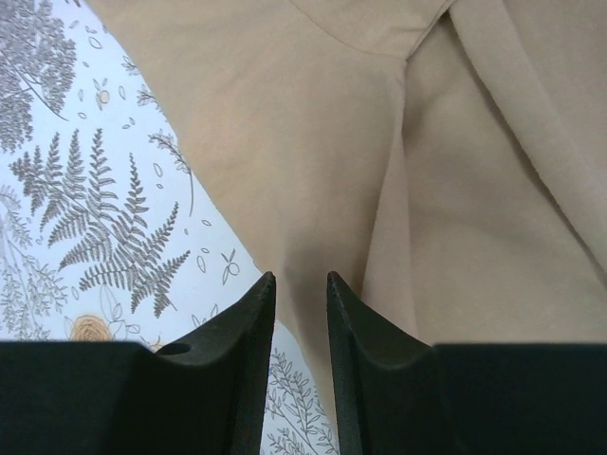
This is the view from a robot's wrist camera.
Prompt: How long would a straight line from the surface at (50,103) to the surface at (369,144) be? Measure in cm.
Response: Approximately 21.2 centimetres.

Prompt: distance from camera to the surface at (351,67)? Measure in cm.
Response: Approximately 15.4 centimetres.

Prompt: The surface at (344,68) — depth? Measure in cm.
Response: Approximately 15.5 centimetres.

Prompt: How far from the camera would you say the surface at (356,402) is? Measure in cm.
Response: Approximately 6.9 centimetres.

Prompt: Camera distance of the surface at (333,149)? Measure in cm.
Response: Approximately 16.3 centimetres.

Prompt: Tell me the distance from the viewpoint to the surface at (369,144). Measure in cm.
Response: Approximately 16.0 centimetres.

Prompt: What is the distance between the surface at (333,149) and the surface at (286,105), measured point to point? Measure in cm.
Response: Approximately 2.9 centimetres.

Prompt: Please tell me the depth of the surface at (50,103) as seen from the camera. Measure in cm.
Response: Approximately 23.8 centimetres.

